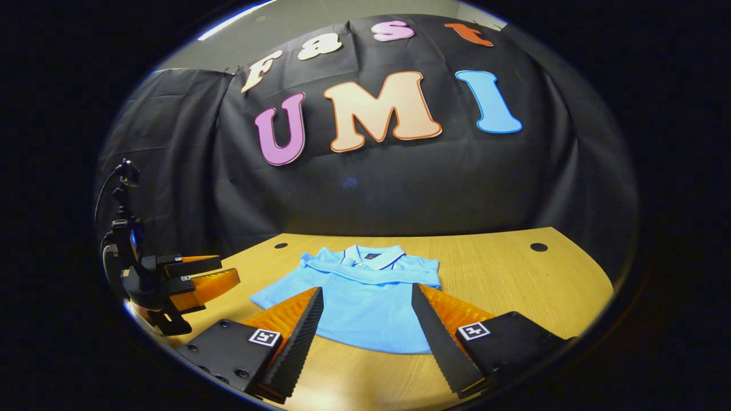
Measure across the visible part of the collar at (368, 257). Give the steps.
Actual size ≈ 14.7 cm
Edge pixels: (343, 257), (400, 257)
Apparent size = 400 - 343 = 57 px
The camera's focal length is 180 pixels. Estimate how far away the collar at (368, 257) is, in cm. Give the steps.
Depth = focal length * actual size / apparent size = 180 * 14.7 / 57 = 46.4 cm
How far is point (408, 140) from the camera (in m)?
0.51
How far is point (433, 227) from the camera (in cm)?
55.6
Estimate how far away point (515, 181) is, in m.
0.42
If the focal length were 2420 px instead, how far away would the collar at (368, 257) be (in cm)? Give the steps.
Depth = focal length * actual size / apparent size = 2420 * 14.7 / 57 = 624.1 cm
